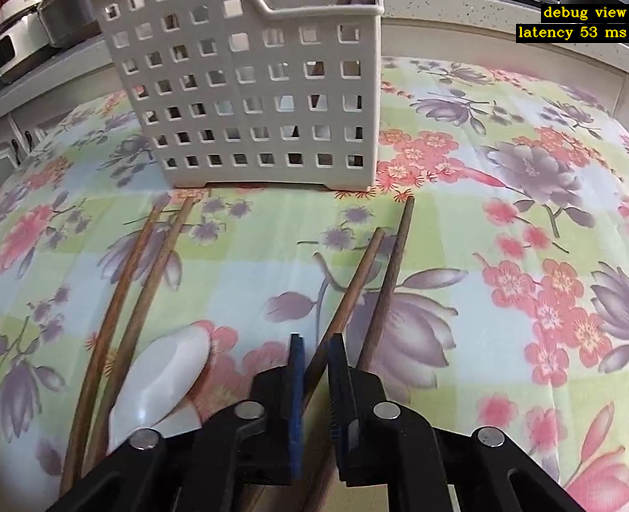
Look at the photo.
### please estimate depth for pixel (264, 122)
168 millimetres

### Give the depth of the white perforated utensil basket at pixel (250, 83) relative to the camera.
150 millimetres

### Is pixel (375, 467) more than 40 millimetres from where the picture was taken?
yes

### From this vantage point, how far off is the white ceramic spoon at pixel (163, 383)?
115 millimetres

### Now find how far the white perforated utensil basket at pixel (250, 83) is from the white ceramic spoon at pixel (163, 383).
142 millimetres

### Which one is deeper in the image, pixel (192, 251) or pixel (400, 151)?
pixel (400, 151)

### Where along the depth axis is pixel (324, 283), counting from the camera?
160 millimetres

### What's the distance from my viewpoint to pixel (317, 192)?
202 millimetres

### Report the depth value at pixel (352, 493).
100 millimetres

